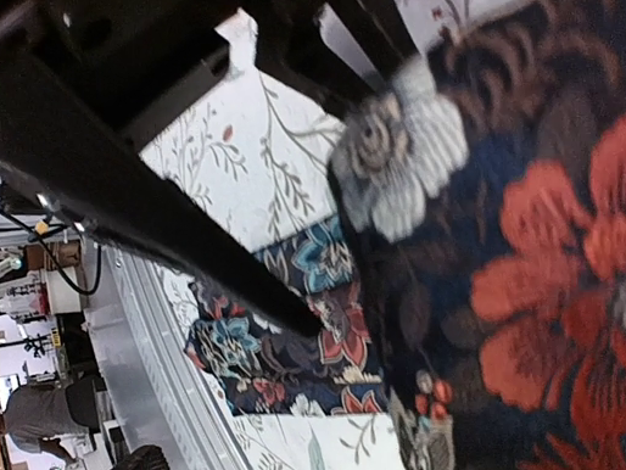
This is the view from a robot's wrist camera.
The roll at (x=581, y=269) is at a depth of 3.2 cm.
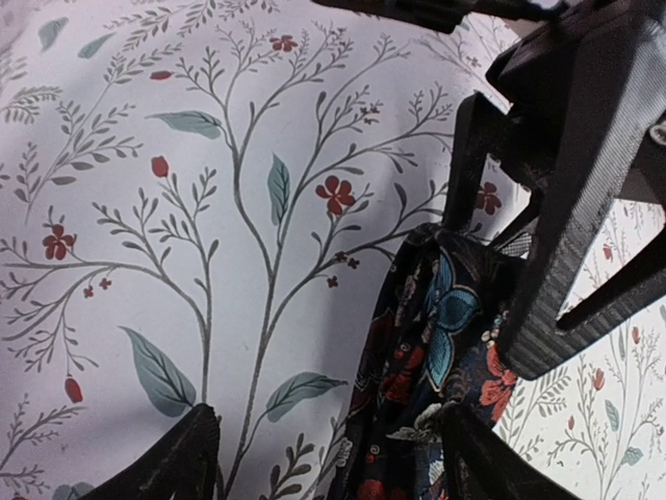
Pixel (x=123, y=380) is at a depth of 9.3 cm.
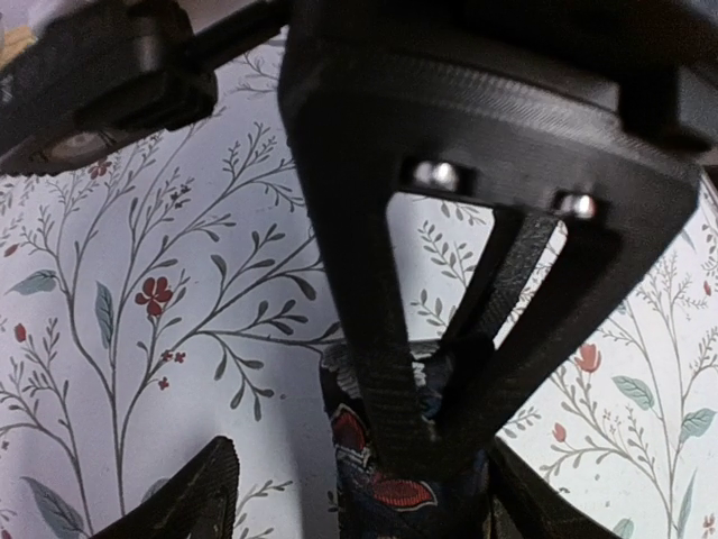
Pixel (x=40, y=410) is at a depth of 10.2 cm.
